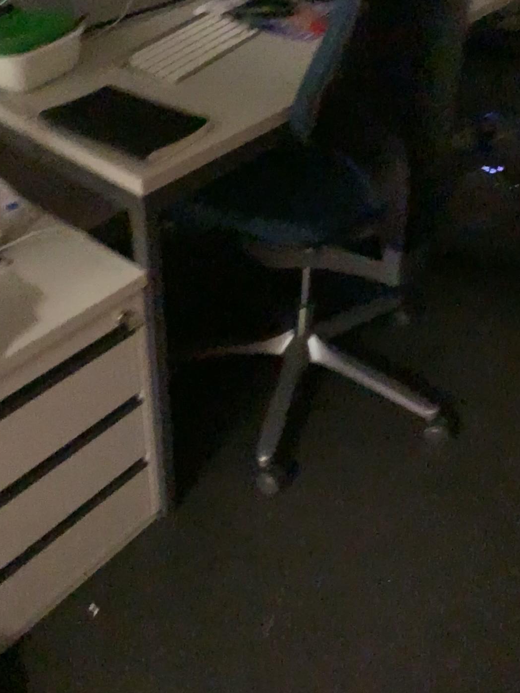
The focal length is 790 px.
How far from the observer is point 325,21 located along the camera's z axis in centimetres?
141

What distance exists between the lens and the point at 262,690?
4.40ft

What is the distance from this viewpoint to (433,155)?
134 centimetres

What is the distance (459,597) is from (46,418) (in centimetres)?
82

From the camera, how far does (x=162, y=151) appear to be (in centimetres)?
111

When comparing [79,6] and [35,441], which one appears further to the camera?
[79,6]

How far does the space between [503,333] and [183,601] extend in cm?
106

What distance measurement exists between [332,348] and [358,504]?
0.42m

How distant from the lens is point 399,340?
1972 mm

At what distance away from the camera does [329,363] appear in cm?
187

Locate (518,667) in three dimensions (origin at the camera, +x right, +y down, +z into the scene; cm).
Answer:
(44, 54, 138)

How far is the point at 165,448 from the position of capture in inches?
58.2

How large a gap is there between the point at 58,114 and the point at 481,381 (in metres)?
1.16

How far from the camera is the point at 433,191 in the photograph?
4.82ft

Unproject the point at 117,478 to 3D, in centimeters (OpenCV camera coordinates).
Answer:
(-25, 23, 140)

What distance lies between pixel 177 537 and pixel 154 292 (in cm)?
55

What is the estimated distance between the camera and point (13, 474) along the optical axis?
1183mm

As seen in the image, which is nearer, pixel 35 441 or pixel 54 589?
pixel 35 441

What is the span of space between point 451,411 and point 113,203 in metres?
0.97

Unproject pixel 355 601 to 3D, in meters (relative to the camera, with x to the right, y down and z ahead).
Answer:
(0.17, 0.46, 1.46)
